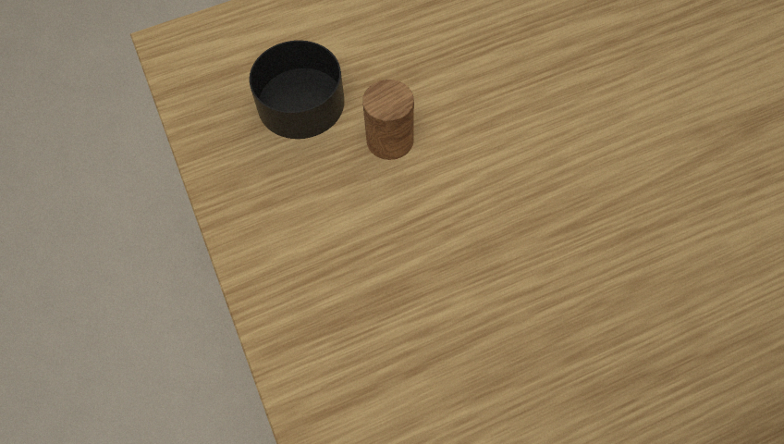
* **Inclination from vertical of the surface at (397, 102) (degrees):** 90
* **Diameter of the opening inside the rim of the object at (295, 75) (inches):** 4.4
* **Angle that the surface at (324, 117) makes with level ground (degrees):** 90
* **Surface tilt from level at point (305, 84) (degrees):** 0
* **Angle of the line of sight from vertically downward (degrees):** 28
